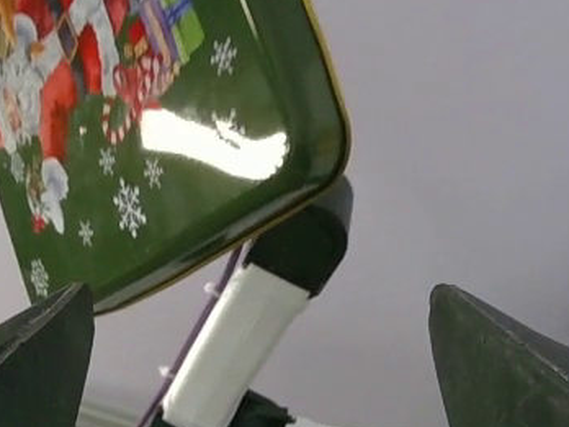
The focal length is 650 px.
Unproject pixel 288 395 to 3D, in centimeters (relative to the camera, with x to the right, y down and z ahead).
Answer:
(0.5, 24.3, 85.8)

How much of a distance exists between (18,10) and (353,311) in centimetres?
65.4

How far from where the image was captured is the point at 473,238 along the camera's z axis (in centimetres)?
78.5

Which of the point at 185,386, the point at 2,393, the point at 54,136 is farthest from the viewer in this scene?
the point at 185,386

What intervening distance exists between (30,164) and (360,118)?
0.561 meters

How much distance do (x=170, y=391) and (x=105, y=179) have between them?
35.2cm

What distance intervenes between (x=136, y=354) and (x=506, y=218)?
50.1 cm

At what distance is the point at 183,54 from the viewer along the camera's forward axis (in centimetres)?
17.3

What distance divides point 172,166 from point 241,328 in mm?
314

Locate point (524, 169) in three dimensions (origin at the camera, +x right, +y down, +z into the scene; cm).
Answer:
(27.9, -5.1, 75.9)

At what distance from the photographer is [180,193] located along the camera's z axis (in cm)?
18.4

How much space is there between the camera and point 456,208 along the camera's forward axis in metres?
0.778

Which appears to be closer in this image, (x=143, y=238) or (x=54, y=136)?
(x=143, y=238)

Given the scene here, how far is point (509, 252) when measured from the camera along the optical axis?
2.578 feet

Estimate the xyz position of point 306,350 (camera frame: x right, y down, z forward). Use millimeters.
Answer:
(28, 180, 841)

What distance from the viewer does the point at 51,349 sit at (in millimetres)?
118

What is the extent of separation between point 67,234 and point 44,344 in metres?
0.119

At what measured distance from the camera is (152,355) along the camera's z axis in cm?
84.5

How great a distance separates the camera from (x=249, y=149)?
0.162 meters

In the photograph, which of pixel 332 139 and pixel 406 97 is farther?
pixel 406 97

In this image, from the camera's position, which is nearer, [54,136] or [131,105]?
[131,105]

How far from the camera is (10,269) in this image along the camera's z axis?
0.817m

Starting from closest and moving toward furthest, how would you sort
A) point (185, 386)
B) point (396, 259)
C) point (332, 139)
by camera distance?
point (332, 139)
point (185, 386)
point (396, 259)
